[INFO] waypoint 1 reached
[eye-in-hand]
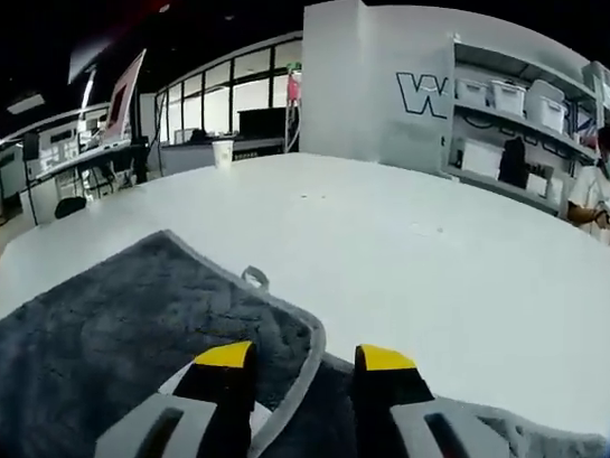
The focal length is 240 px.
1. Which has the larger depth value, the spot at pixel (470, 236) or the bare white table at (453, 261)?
the spot at pixel (470, 236)
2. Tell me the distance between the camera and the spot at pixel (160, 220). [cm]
30.5 centimeters
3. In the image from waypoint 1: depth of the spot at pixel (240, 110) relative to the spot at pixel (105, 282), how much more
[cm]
375.2 centimeters
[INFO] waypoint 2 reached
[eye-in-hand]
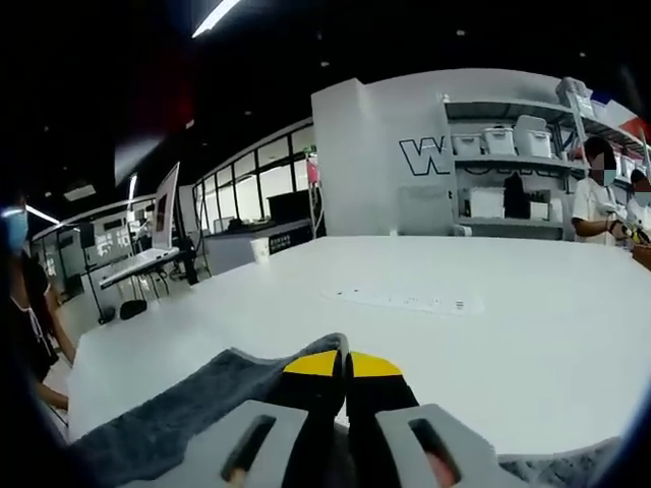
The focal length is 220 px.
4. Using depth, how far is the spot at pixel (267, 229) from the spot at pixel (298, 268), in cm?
175.8 centimeters
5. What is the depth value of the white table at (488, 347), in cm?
19.8 centimeters
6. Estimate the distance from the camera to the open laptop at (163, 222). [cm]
49.5 centimeters
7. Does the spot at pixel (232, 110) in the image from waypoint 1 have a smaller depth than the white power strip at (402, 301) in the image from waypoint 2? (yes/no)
no
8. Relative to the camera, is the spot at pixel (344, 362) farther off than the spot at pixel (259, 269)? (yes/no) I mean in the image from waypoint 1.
no
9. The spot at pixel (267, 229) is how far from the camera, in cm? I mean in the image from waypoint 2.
222.2 centimeters
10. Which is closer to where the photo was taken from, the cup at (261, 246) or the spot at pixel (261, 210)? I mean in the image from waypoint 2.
the cup at (261, 246)
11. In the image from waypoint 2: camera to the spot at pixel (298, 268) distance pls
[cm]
62.2 centimeters
